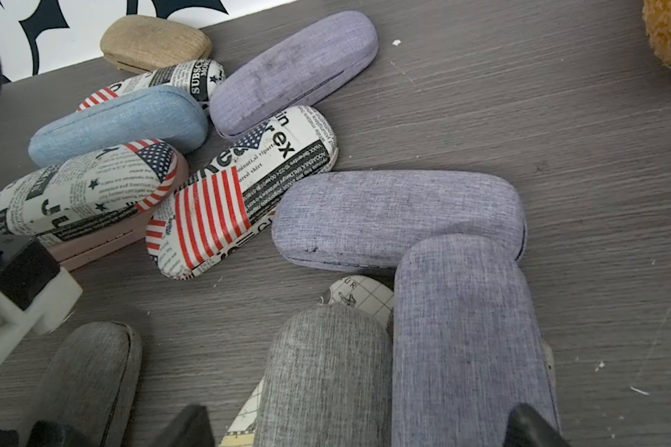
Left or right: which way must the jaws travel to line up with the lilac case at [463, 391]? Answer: right
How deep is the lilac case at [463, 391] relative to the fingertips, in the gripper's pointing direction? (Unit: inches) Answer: 1.7
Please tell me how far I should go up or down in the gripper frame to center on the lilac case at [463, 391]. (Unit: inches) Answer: 1.7 down
